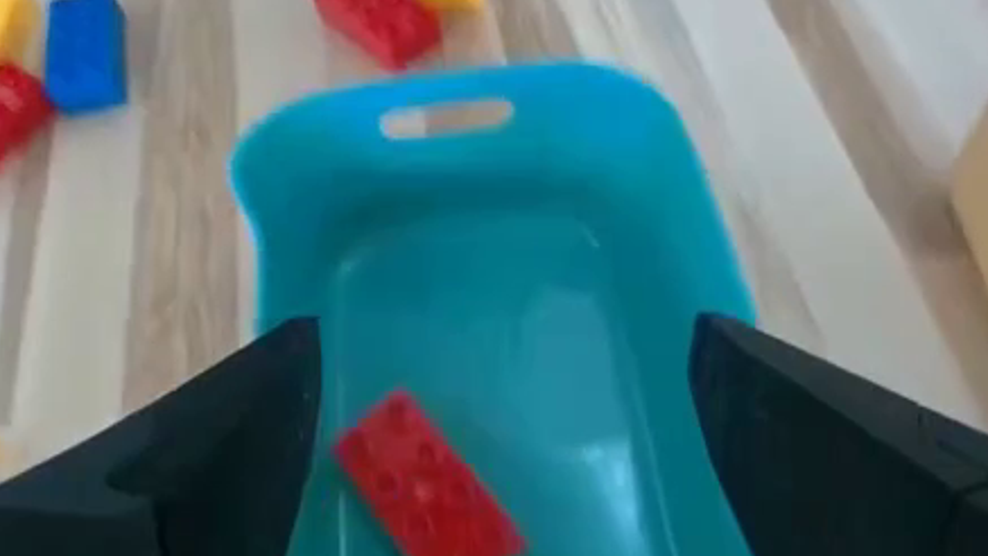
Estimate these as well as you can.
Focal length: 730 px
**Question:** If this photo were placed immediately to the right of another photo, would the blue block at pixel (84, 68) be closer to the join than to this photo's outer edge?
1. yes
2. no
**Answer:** 1

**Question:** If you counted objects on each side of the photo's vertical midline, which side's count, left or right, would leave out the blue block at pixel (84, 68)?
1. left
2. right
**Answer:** 2

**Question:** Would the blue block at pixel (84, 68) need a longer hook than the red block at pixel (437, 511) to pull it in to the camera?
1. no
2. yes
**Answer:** 2

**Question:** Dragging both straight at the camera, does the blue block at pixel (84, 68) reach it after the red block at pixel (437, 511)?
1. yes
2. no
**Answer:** 1

